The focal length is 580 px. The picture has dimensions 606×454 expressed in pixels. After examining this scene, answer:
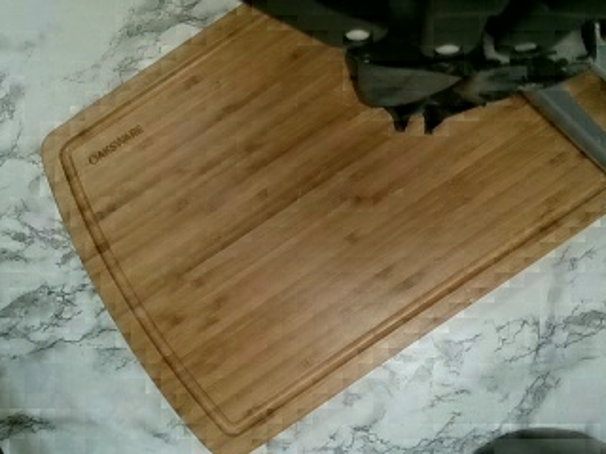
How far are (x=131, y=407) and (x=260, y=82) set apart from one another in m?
0.269

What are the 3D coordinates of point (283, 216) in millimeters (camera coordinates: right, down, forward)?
(-15, -8, 445)

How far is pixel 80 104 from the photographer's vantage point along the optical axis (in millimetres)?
489

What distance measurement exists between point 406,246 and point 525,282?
3.69 inches

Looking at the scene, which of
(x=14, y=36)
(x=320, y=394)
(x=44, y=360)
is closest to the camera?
(x=320, y=394)

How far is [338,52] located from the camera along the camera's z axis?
0.460 m

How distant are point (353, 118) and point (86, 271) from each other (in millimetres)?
241

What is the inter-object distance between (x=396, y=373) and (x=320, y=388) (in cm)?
5.8

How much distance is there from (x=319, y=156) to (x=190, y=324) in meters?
0.161

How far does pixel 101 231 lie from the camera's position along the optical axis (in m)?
0.462

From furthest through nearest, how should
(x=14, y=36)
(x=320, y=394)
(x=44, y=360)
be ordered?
(x=14, y=36)
(x=44, y=360)
(x=320, y=394)

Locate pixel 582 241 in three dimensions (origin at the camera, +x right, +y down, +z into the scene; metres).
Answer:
(0.209, 0.011, 0.434)

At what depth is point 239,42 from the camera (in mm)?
473

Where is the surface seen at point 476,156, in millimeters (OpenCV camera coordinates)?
(129, -53, 434)

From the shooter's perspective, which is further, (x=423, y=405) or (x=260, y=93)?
(x=260, y=93)

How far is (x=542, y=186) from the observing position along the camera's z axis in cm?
42.5

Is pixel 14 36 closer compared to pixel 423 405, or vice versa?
pixel 423 405

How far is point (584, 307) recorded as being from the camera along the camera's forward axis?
1.401 ft

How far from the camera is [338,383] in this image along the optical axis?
426mm

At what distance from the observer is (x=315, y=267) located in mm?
436

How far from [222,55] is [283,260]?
17.4 cm

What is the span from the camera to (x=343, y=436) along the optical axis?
0.432 meters
